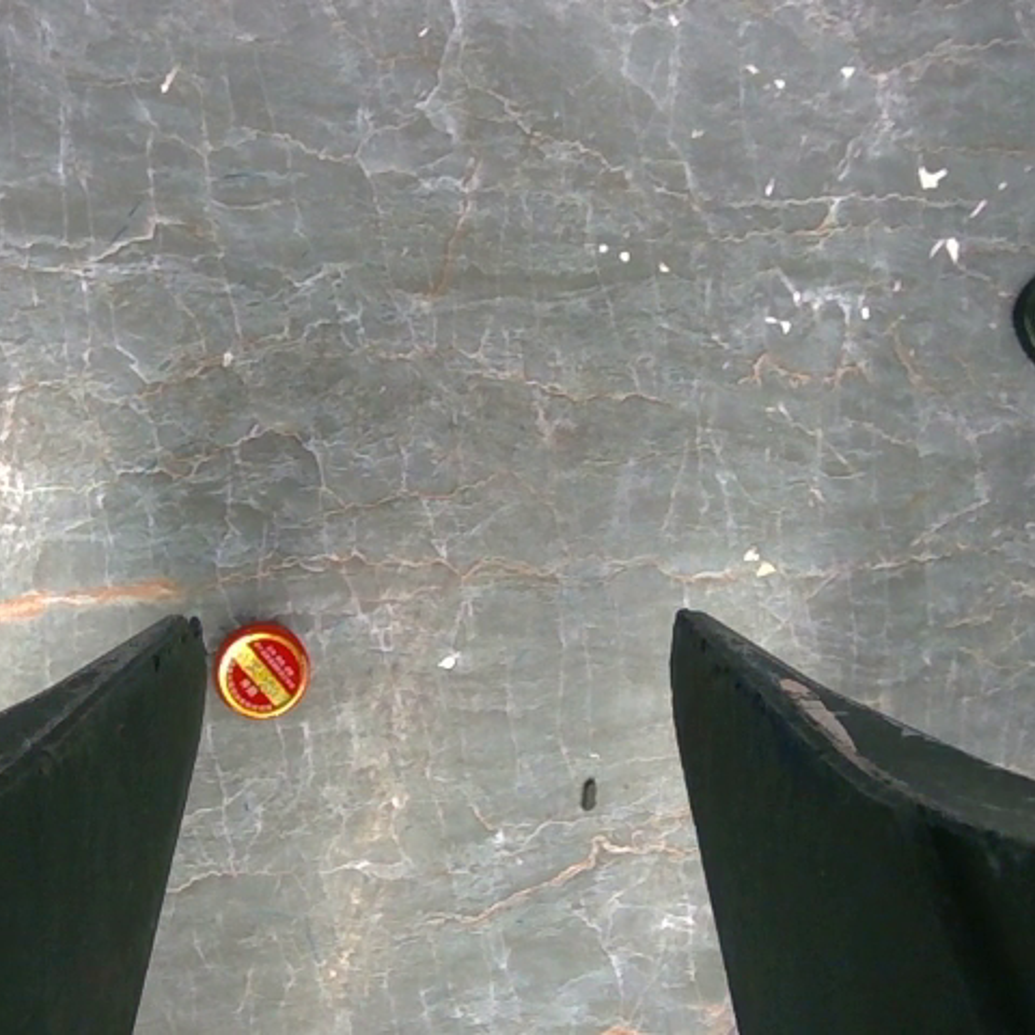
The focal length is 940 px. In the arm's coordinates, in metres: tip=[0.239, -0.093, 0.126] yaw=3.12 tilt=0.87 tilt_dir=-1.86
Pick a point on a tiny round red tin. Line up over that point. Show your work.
Tiny round red tin: at (261, 663)
Where the gripper would land: (314, 565)
Gap right in the image ≈ -0.016 m
Gap up in the image ≈ -0.025 m
Image right, in the arm's axes = (cos(yaw), sin(yaw)) = (cos(3.12), sin(3.12)) = (-1.000, 0.022)
Image up, in the arm's axes = (-sin(yaw), cos(yaw)) = (-0.022, -1.000)
Move = gap right · image right + gap up · image up = -0.016 · (-1.000, 0.022) + (-0.025) · (-0.022, -1.000) = (0.017, 0.025) m
Goal = tip + move = (0.239, -0.093) + (0.017, 0.025) = (0.256, -0.068) m
Length of the move = √(0.017² + 0.025²) = 0.030 m
Lined up already (within 0.02 m)? 0.030 ≥ 0.02, so no
